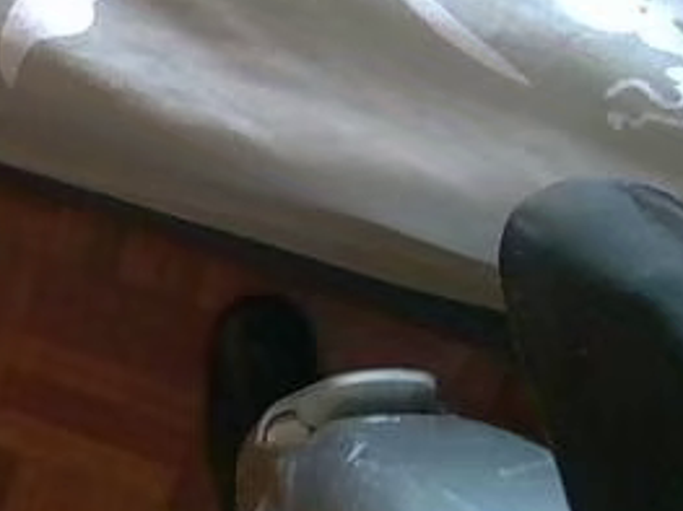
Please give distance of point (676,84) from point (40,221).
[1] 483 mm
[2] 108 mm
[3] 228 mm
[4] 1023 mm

1

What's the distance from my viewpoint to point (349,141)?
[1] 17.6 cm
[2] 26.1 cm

2

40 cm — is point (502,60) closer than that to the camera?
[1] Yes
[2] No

1

